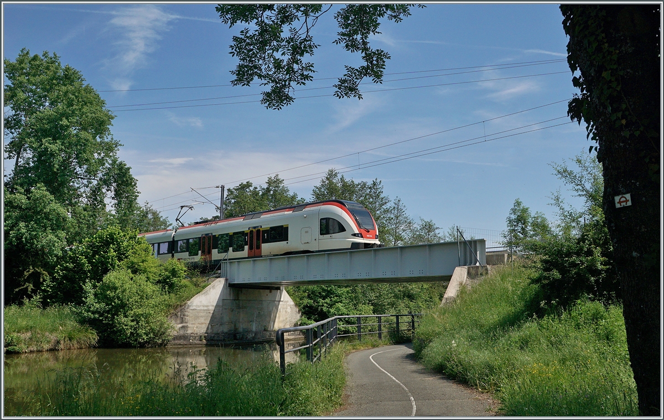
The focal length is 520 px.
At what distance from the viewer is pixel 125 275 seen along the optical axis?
1179 inches

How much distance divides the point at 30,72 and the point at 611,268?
3472 centimetres

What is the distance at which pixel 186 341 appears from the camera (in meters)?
33.5

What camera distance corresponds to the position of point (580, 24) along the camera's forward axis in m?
5.35

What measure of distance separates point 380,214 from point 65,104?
36755 mm

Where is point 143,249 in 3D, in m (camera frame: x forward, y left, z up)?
(33.50, 12.18, -2.54)

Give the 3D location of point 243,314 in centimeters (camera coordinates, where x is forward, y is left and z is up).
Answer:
(3853, 660, -773)

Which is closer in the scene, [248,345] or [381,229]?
[248,345]

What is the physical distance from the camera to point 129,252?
3300 cm

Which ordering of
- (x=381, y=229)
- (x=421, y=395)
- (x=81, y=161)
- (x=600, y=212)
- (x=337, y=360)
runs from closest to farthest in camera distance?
(x=421, y=395) → (x=337, y=360) → (x=600, y=212) → (x=81, y=161) → (x=381, y=229)

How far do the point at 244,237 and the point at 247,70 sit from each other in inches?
1054

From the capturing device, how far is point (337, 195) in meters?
58.1

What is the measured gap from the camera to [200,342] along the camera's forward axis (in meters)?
34.3

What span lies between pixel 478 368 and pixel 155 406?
6080 millimetres

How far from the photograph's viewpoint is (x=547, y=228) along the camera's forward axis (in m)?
24.8

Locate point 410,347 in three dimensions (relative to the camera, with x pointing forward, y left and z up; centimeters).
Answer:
(2233, -337, -594)

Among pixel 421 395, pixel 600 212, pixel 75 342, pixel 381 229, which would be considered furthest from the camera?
pixel 381 229

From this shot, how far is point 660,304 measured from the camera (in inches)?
188

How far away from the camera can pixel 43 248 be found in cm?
3159

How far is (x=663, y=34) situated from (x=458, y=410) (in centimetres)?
575

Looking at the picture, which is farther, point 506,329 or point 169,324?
point 169,324

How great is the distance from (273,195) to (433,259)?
4697 centimetres

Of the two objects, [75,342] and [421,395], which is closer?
[421,395]
